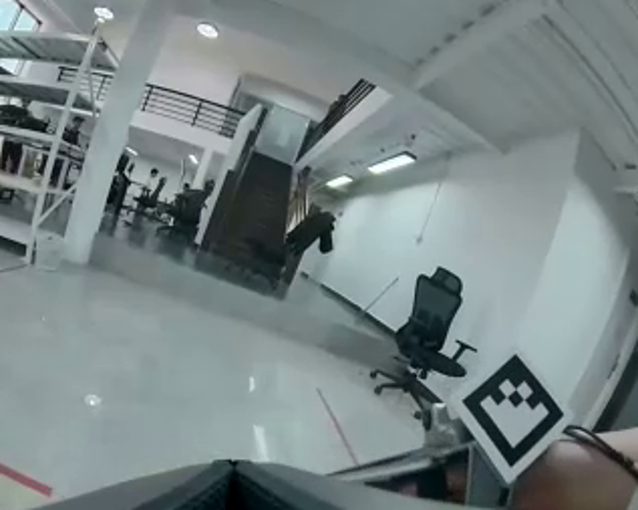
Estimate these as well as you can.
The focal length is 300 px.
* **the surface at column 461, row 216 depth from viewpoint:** 3.6 meters
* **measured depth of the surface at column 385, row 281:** 4.5 meters
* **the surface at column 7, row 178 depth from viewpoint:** 1.7 meters
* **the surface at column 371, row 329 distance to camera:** 3.5 meters
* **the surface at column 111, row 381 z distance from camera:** 1.0 meters
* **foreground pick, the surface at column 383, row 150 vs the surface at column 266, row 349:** The surface at column 266, row 349
